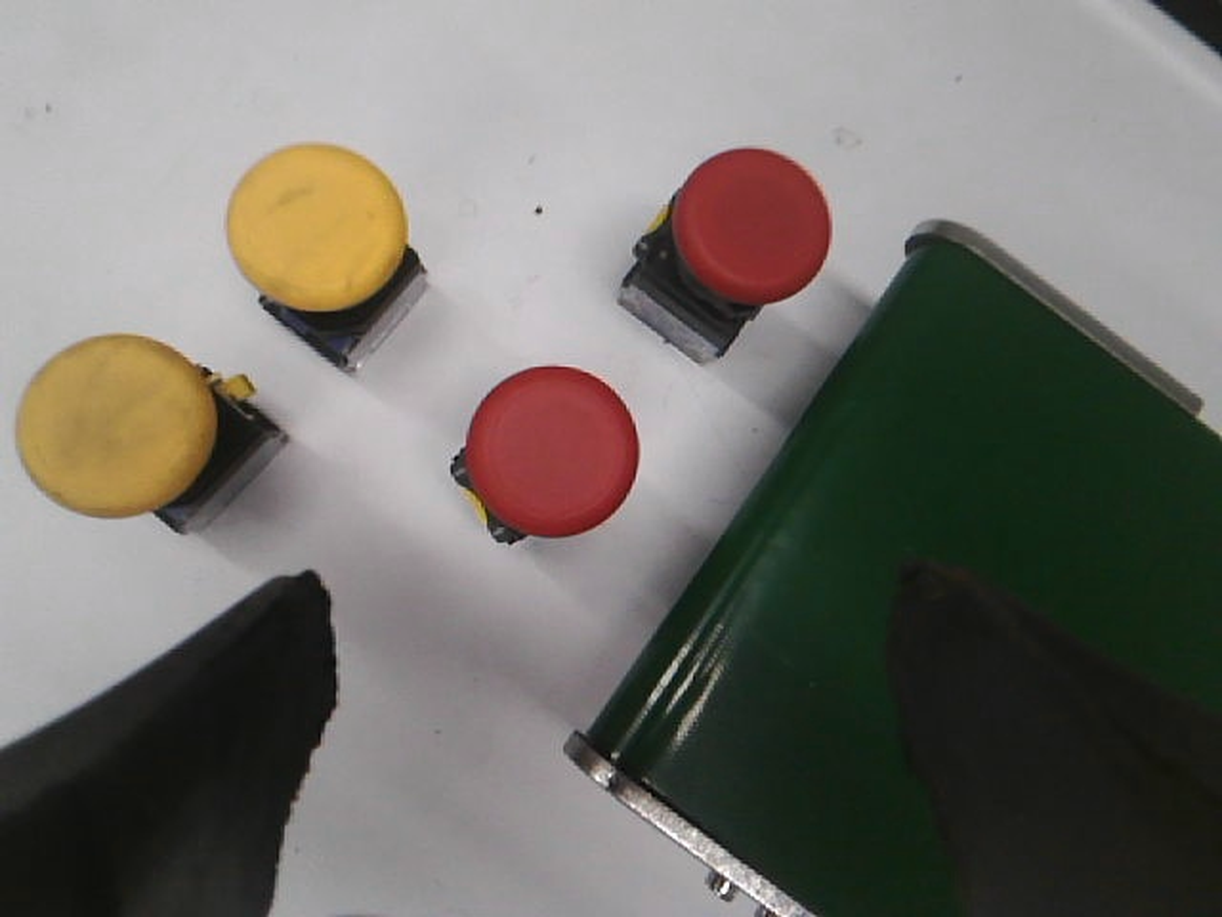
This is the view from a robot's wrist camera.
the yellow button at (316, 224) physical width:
1.5 inches.
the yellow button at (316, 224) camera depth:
8.1 inches.
